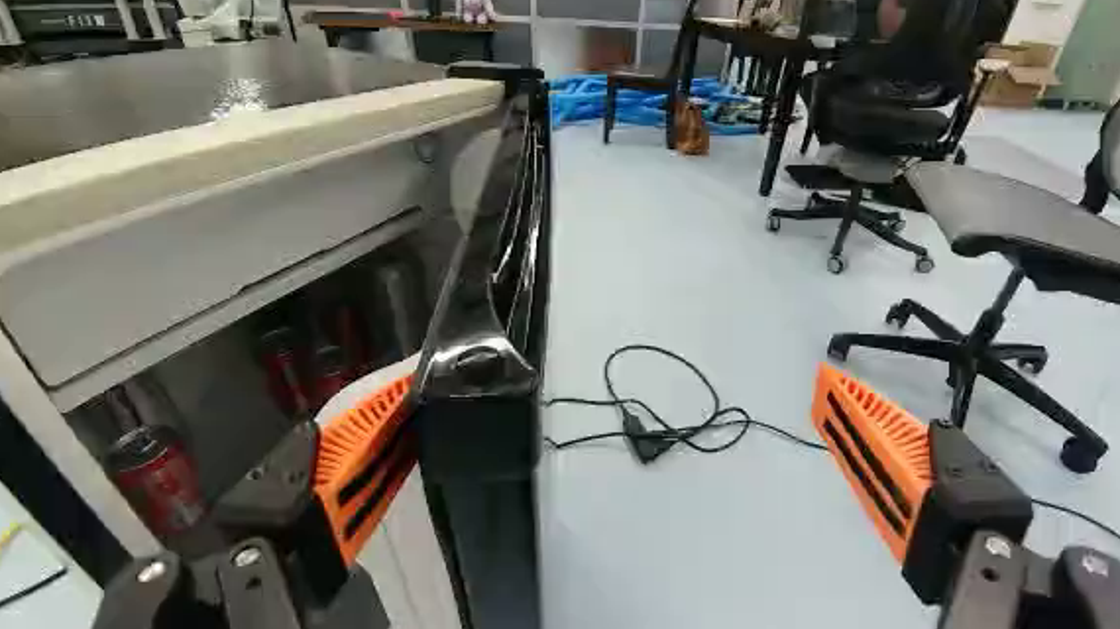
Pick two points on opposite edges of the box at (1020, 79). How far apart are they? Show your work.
Real size ≈ 64.0 cm
Endpoints: (1020, 44), (1020, 107)
Size in the image = 107 − 44 = 63 px
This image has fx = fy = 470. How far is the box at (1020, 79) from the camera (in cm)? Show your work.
Depth = focal length × real size ÷ size in the image = 470 × 64.0 ÷ 63 = 477.5 cm
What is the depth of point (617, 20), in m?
3.683
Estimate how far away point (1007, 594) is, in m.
0.094
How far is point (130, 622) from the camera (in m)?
0.087
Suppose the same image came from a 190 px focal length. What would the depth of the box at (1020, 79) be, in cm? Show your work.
Depth = focal length × real size ÷ size in the image = 190 × 64.0 ÷ 63 = 193.0 cm
